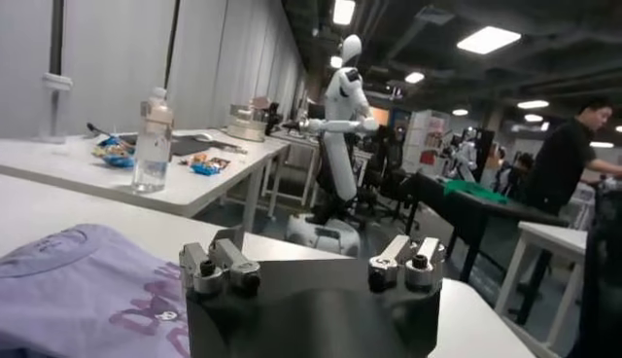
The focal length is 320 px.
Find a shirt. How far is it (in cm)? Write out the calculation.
Location: (567, 152)
Opposite edges: (538, 200), (584, 125)
Size in the image = √((584 - 538)² + (200 - 125)²) = 88 px
Real size ≈ 66.0 cm
Distance = focal length · real size / size in the image = 320 · 66.0 / 88 = 240.0 cm
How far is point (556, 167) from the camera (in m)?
2.524
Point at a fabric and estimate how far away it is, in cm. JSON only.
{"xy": [93, 303], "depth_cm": 31.0}
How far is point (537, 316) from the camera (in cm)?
230.1
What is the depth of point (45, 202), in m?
0.536
